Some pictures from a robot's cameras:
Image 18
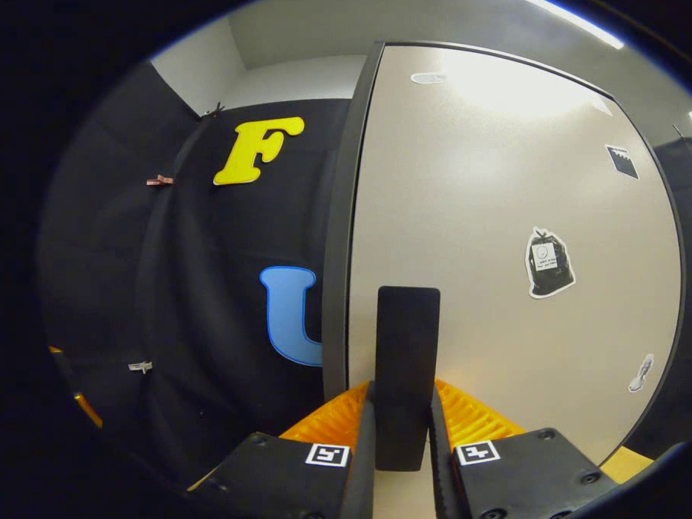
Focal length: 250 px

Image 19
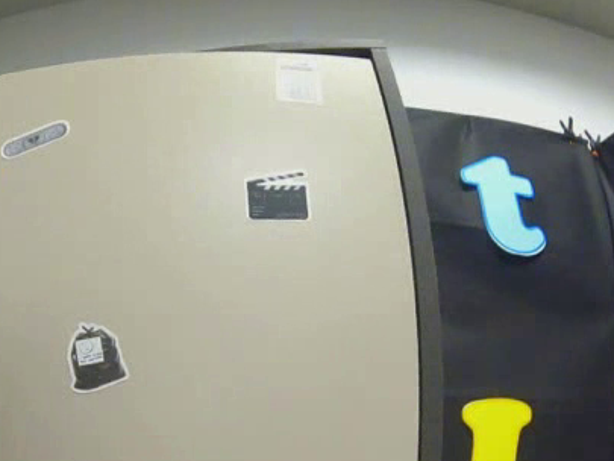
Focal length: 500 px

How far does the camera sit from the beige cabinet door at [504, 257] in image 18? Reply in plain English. From the look of it, the beige cabinet door at [504, 257] in image 18 is 131 millimetres from the camera.
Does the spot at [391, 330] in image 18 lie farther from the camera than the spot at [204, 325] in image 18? No.
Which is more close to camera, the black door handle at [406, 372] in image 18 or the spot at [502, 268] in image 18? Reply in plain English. Looking at the black door handle at [406, 372] in image 18 and the spot at [502, 268] in image 18, the camera sits closer to the black door handle at [406, 372] in image 18.
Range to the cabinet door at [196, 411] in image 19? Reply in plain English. Along the camera's viewing axis, the cabinet door at [196, 411] in image 19 is 258 millimetres out.
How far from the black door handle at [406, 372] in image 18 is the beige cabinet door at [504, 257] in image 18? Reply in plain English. The real-world distance between the beige cabinet door at [504, 257] in image 18 and the black door handle at [406, 372] in image 18 is approximately 99 millimetres.
